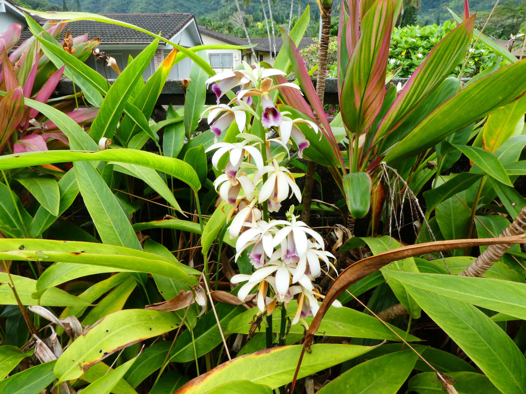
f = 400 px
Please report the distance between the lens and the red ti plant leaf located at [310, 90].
The depth is 866 mm.
